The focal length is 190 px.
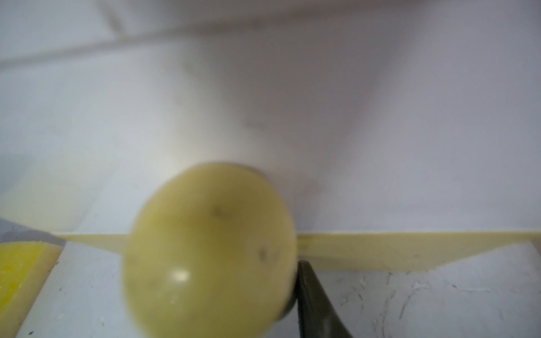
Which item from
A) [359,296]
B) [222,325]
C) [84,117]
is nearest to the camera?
[84,117]

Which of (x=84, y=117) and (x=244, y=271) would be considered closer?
(x=84, y=117)

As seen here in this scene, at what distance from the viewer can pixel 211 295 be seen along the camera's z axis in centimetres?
6.2

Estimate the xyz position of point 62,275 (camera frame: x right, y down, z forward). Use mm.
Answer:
(-162, 82, 150)

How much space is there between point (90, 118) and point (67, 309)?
0.18 metres

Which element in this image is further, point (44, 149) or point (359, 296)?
point (359, 296)

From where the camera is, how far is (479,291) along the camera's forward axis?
0.354ft

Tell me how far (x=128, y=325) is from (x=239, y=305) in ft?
0.38

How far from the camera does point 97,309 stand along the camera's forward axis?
132mm

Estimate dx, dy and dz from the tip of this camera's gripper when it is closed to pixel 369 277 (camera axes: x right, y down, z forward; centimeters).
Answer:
(6.4, 1.5, 2.4)

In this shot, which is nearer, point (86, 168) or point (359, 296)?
point (86, 168)

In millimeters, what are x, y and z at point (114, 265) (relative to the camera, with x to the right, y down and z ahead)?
(-119, 73, 148)

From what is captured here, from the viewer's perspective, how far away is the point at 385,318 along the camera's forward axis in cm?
10.7

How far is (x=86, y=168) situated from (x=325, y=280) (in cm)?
13.0

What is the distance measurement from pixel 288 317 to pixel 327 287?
1.13 inches

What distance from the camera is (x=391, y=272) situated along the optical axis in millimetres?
118

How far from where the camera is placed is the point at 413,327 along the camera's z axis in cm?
10.4

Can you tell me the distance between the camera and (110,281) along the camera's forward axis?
14.2cm

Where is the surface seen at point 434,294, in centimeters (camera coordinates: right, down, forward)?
(9.7, 7.0, 11.0)

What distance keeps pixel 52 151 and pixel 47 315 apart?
6.75 inches

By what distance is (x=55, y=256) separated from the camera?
6.15 inches

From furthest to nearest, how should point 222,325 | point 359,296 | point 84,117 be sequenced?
point 359,296 → point 222,325 → point 84,117

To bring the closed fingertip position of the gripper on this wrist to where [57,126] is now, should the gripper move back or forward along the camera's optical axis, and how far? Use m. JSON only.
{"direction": "back", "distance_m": 0.054}

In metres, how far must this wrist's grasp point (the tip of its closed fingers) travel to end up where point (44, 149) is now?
0.09

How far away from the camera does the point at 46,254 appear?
0.494 feet

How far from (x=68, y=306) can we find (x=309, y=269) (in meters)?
0.18

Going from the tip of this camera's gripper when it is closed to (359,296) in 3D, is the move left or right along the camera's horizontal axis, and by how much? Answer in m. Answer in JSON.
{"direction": "right", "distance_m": 0.055}
